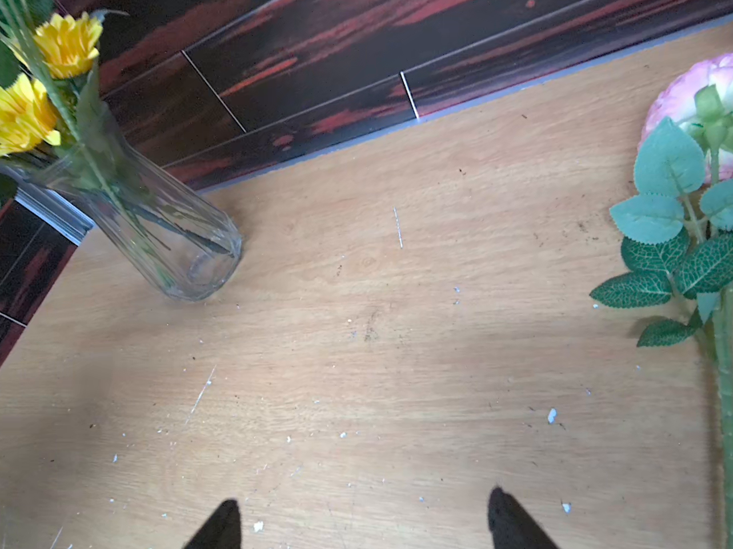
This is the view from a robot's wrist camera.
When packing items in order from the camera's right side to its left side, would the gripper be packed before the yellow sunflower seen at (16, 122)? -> yes
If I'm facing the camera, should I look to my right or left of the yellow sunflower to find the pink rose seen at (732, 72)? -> left
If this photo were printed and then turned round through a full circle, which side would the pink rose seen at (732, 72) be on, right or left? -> right
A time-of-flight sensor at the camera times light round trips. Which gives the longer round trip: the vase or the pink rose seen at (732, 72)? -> the vase
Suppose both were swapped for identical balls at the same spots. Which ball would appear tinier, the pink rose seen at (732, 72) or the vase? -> the vase
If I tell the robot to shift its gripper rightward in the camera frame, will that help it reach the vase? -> no
